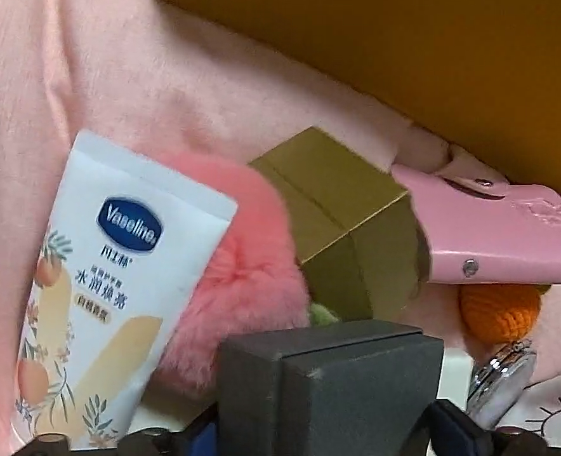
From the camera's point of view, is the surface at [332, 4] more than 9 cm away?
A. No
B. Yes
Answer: B. Yes
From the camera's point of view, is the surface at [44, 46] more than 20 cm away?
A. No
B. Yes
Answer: A. No
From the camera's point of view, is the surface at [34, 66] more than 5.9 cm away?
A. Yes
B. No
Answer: A. Yes
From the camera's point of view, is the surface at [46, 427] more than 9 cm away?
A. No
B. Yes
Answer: B. Yes
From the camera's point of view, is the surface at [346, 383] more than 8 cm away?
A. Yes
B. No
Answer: A. Yes
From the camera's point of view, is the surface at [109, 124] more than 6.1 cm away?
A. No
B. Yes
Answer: B. Yes
